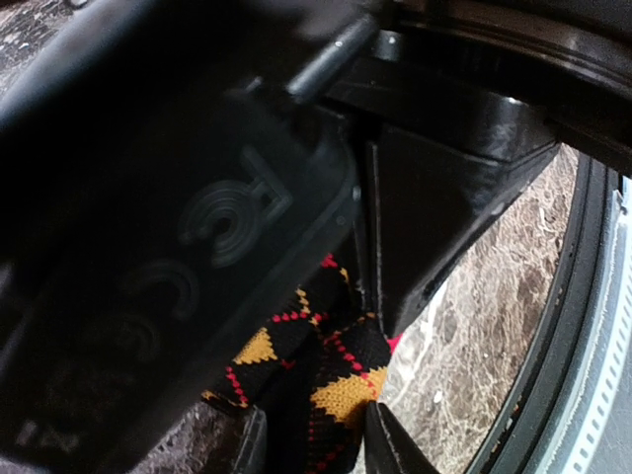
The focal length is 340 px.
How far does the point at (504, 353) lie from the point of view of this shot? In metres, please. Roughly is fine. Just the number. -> 0.15
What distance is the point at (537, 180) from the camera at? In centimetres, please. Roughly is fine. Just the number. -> 19
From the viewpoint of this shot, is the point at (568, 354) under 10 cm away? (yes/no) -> no
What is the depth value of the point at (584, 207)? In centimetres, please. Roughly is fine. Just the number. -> 20
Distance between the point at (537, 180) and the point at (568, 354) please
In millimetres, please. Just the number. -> 115
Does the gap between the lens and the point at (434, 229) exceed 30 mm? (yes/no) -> yes
